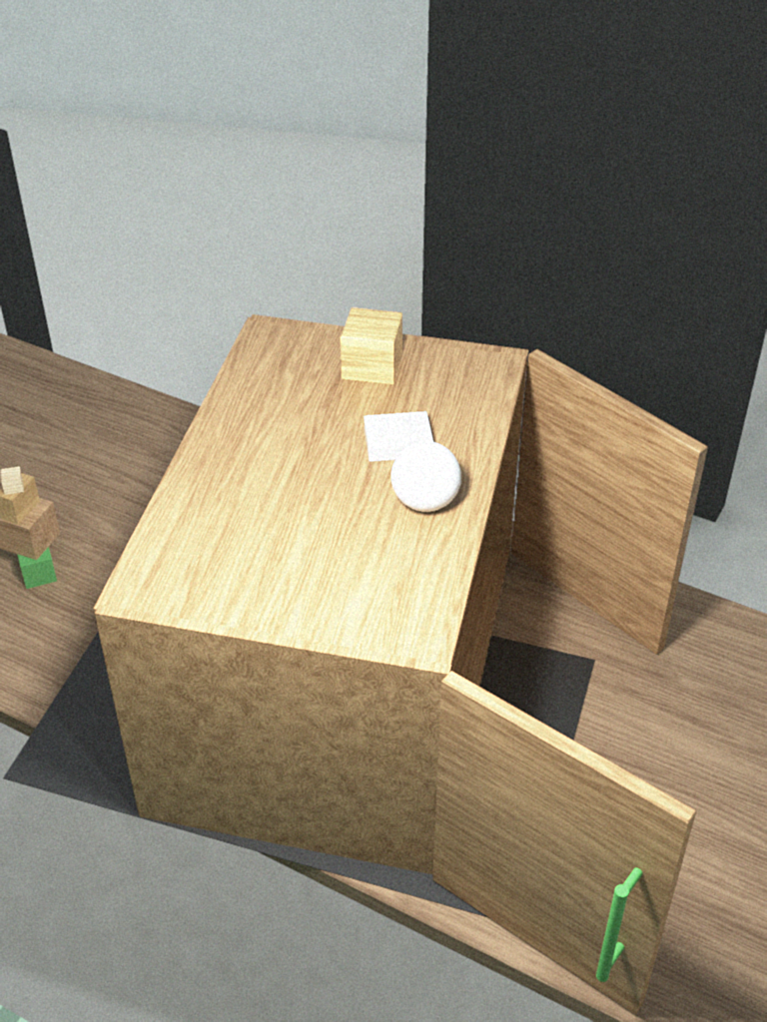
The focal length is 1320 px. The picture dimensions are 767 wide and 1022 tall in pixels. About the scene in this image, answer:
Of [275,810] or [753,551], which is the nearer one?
[275,810]

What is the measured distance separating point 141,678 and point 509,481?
1.827 ft

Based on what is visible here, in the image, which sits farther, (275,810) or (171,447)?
(171,447)

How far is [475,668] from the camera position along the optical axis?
1519mm

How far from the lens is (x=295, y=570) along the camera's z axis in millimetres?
1210

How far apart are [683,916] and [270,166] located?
10.805ft

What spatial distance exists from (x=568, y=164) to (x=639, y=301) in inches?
12.57

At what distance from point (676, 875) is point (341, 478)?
492mm

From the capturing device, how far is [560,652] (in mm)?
1551

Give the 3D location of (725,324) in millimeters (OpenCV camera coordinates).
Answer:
(682, -371, 2622)

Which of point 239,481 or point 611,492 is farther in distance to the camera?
point 611,492

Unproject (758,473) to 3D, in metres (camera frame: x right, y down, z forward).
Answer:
(0.876, -0.087, 3.072)

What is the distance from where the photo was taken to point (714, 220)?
2.496 metres

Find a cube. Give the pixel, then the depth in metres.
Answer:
(12, 480), 1.550 metres

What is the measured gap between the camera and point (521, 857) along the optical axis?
1.193 meters

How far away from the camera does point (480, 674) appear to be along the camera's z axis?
4.963 feet

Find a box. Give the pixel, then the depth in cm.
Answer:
(394, 433), 132.4 cm

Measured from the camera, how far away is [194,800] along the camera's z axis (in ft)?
4.395

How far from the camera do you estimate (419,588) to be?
46.99 inches
